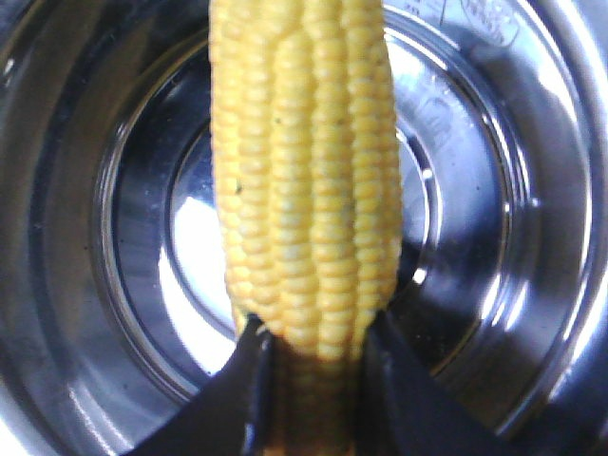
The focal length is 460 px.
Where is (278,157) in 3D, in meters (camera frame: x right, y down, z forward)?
(-0.005, -0.012, 0.088)

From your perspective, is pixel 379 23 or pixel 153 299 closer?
pixel 379 23

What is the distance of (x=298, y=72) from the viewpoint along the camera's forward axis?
0.086 m

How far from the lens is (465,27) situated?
0.495ft

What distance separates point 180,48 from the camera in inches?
7.54

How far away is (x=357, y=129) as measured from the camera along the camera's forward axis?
0.290 feet

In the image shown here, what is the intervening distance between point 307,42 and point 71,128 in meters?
0.132

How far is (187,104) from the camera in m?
0.200

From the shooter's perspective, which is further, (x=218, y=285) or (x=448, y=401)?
(x=218, y=285)

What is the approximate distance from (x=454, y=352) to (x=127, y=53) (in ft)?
0.544

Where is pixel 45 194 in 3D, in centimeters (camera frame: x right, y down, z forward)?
(-10.0, -0.9, 17.9)

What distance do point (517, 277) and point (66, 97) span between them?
172 mm

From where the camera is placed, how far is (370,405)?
75 mm

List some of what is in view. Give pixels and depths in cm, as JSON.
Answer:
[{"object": "corn", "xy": [308, 170], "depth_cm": 8.8}]

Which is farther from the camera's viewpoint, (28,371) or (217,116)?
(28,371)

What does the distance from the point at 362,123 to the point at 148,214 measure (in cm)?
14.1

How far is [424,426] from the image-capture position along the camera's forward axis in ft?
0.223

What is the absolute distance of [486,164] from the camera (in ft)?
0.551
